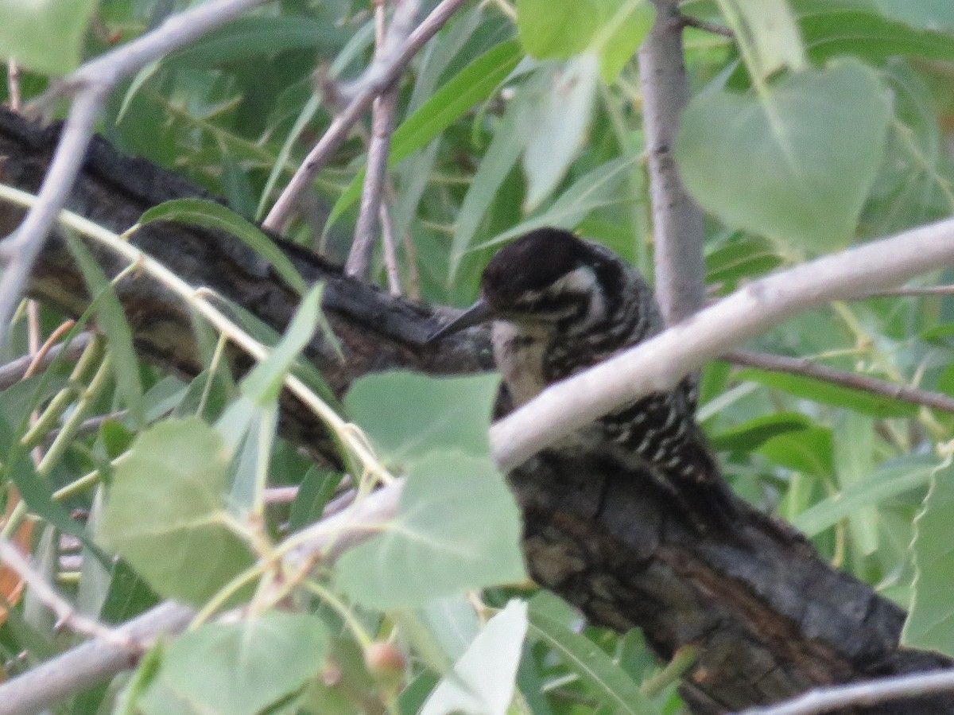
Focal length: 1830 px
which nearer the surface at x=664, y=542 vs the surface at x=858, y=78 = surface at x=858, y=78
the narrow willow leaf at x=493, y=170 camera distance (cm) = 47.8
the woodpecker depth value (cm) = 52.0
farther target (the surface at x=629, y=291, the surface at x=343, y=314) = surface at x=629, y=291
